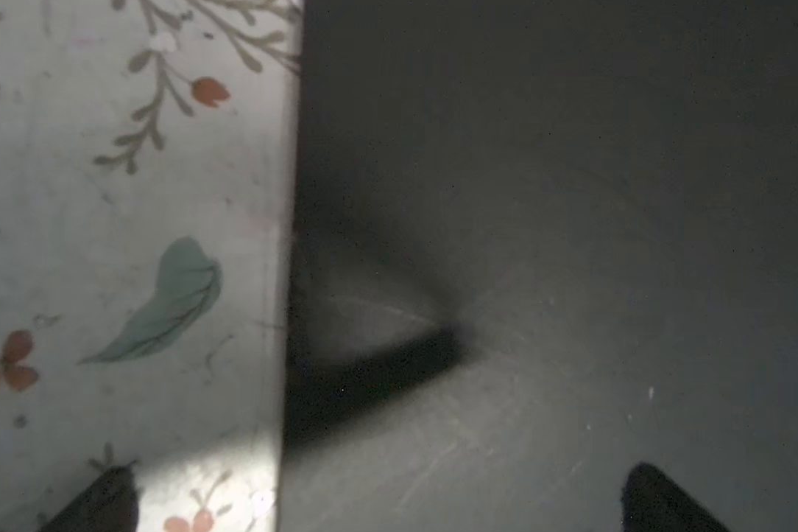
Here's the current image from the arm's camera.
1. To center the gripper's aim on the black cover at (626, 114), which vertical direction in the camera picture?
Shift up.
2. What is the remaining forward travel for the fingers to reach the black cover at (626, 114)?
5.7 cm.
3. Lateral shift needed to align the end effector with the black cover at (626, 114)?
I'd say 6.2 cm right.
